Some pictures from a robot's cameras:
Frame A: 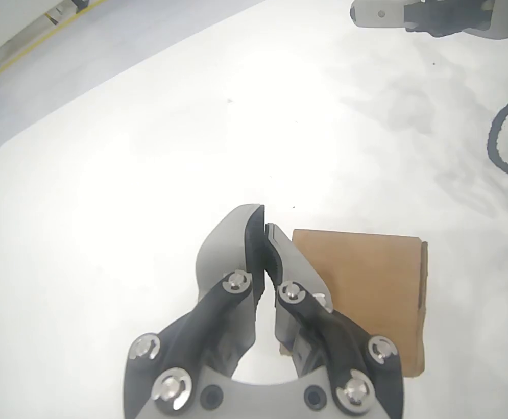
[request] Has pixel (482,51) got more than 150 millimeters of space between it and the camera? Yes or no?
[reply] Yes
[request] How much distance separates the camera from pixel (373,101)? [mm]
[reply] 282 millimeters
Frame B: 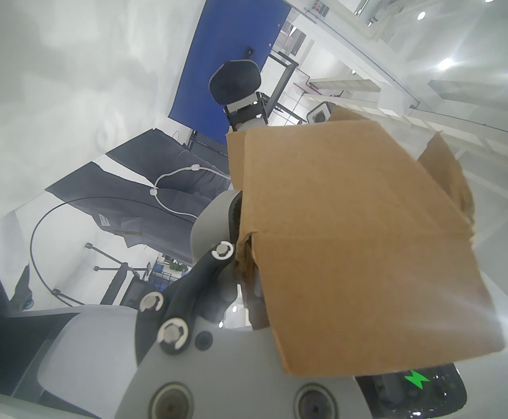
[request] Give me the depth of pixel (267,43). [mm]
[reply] 500 millimeters
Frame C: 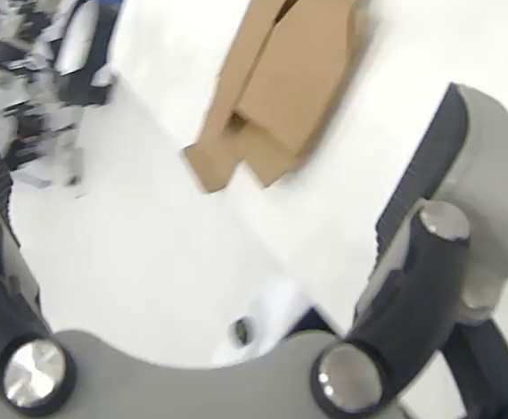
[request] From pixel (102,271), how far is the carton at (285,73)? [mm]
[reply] 2251 millimeters
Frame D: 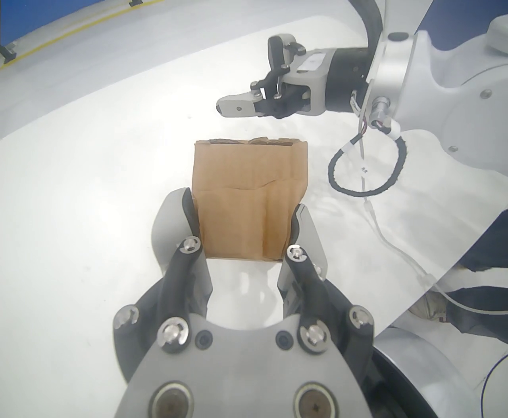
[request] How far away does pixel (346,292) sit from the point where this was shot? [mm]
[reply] 224 millimeters
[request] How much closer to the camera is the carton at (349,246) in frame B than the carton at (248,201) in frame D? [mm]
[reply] 53 millimeters
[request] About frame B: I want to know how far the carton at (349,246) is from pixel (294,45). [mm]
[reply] 7688 millimeters
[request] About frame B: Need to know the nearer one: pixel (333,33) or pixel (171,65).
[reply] Pixel (171,65)
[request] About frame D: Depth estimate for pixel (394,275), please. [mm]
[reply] 230 millimeters
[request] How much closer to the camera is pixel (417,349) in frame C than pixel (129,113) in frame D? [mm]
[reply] 272 millimeters
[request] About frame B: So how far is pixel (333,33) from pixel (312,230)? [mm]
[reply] 6855 millimeters
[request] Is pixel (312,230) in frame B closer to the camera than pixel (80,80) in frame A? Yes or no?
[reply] Yes
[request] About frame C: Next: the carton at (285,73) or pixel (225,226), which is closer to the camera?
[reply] The carton at (285,73)
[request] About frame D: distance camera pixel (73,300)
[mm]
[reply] 225 millimeters
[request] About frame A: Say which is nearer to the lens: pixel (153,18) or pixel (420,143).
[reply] Pixel (420,143)
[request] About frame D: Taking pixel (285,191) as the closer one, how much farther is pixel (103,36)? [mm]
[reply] 1643 millimeters
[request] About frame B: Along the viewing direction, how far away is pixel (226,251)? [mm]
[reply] 78 millimeters
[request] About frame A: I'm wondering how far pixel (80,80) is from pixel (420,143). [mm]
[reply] 2444 millimeters
